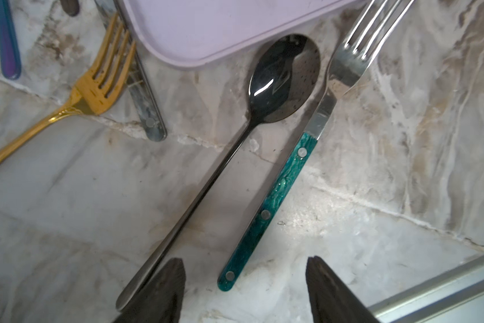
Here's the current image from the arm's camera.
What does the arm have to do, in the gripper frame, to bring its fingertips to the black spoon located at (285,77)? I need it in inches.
Right: 1.0 inches, then up: 3.0 inches, then forward: 2.8 inches.
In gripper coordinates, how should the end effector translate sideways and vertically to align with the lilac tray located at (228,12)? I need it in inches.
Left: 0.5 inches, then up: 4.4 inches.
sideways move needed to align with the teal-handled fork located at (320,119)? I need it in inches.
Right: 2.0 inches.
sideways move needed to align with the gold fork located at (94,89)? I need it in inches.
Left: 4.0 inches.
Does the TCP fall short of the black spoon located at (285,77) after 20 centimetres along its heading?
No.
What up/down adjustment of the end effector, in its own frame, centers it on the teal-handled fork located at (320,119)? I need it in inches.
Up: 2.0 inches.
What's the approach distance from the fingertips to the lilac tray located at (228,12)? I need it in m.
0.098 metres.
